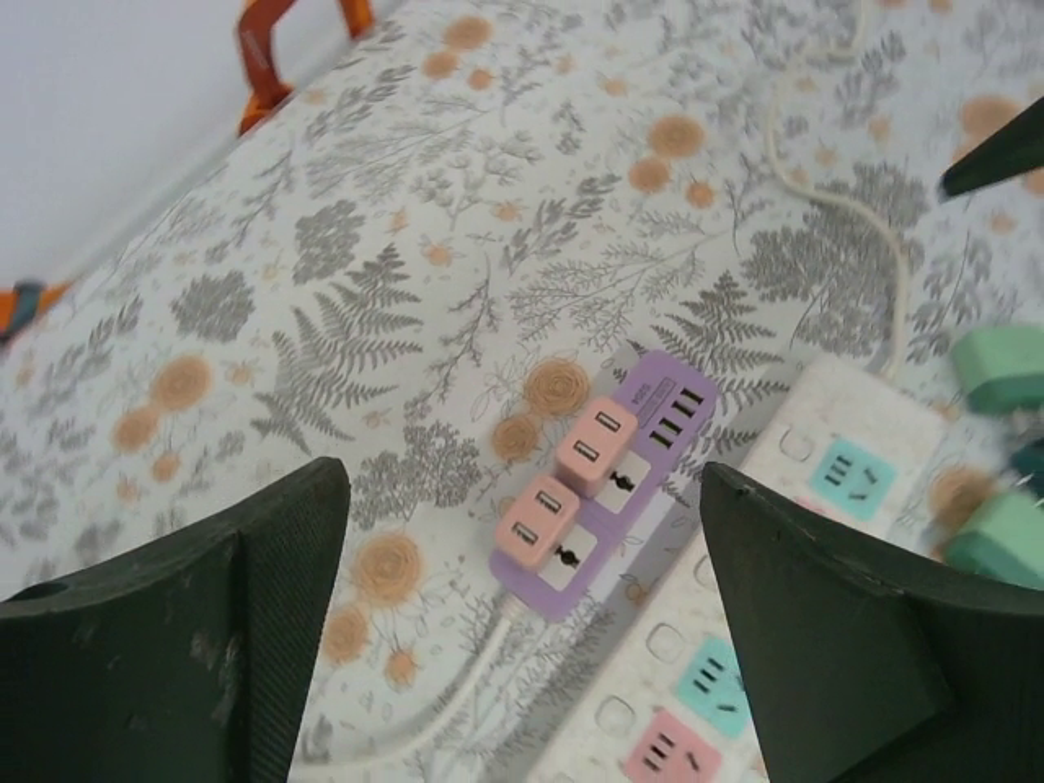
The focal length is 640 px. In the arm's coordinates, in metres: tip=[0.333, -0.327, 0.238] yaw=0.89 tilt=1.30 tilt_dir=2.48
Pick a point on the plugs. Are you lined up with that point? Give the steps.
Plugs: pixel (540, 519)
Spot straight below the gripper: (560, 589)
Offset right in the picture ≈ -0.007 m
Offset up in the picture ≈ 0.024 m
Picture right, in the arm's axes = (cos(yaw), sin(yaw)) = (cos(0.89), sin(0.89)) = (0.629, 0.777)
Picture up, in the arm's axes = (-sin(yaw), cos(yaw)) = (-0.777, 0.629)
Move = offset right × picture right + offset up × picture up = -0.007 × (0.629, 0.777) + 0.024 × (-0.777, 0.629) = (-0.023, 0.010) m
New position = tip + move = (0.333, -0.327) + (-0.023, 0.010) = (0.310, -0.317) m
Length of the move = √((-0.023)² + 0.010²) = 0.025 m
Lined up (within 0.02 m)? 0.025 ≥ 0.02, so no
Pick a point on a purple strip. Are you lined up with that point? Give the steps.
Purple strip: pixel (674, 408)
Spot straight below the gripper: (560, 589)
Offset right in the picture ≈ 0.066 m
Offset up in the picture ≈ 0.097 m
Picture right, in the arm's axes = (cos(yaw), sin(yaw)) = (cos(0.89), sin(0.89)) = (0.629, 0.777)
Picture up, in the arm's axes = (-sin(yaw), cos(yaw)) = (-0.777, 0.629)
Move = offset right × picture right + offset up × picture up = 0.066 × (0.629, 0.777) + 0.097 × (-0.777, 0.629) = (-0.034, 0.112) m
New position = tip + move = (0.333, -0.327) + (-0.034, 0.112) = (0.299, -0.215) m
Length of the move = √((-0.034)² + 0.112²) = 0.117 m
Lined up (within 0.02 m)? 0.117 ≥ 0.02, so no
